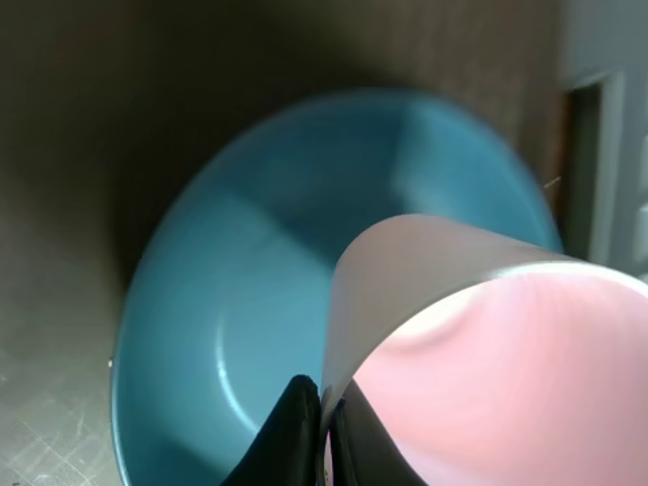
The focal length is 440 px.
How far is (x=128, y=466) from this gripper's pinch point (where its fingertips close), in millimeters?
70

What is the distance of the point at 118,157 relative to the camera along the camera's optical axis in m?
0.166

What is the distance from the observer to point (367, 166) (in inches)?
7.93

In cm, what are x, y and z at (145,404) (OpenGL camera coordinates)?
(-5.9, -5.3, -14.3)

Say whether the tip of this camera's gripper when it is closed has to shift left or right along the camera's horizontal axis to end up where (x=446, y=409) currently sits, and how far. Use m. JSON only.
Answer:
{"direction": "right", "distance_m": 0.043}

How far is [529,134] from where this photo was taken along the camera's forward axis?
270mm

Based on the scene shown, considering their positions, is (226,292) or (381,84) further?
(381,84)

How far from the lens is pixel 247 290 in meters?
0.191

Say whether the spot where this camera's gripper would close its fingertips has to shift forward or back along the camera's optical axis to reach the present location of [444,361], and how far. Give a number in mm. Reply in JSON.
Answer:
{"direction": "forward", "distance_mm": 61}

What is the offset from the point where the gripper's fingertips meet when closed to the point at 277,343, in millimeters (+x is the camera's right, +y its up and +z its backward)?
(-19, -12, -104)

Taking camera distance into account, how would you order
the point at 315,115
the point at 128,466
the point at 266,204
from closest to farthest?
the point at 128,466
the point at 315,115
the point at 266,204

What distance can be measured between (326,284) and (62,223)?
112mm

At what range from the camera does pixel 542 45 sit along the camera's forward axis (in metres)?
0.274

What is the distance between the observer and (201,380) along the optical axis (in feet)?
0.596

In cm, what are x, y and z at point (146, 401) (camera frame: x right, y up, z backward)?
(-5.9, -5.3, -14.5)

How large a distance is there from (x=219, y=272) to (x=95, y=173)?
0.197ft

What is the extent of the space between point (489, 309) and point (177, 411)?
0.398ft

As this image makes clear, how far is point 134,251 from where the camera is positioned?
170 mm

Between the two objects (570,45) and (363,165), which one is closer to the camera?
(363,165)

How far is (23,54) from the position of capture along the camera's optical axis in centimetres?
15.1

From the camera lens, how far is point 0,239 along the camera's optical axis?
14.9cm

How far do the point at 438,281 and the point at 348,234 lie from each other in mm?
128

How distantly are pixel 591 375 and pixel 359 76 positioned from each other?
0.525ft

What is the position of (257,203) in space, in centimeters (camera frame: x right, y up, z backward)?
(-2.8, 1.6, -18.0)

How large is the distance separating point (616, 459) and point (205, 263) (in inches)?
5.70

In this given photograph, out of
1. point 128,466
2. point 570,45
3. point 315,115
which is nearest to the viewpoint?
point 128,466

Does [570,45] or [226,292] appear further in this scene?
[570,45]
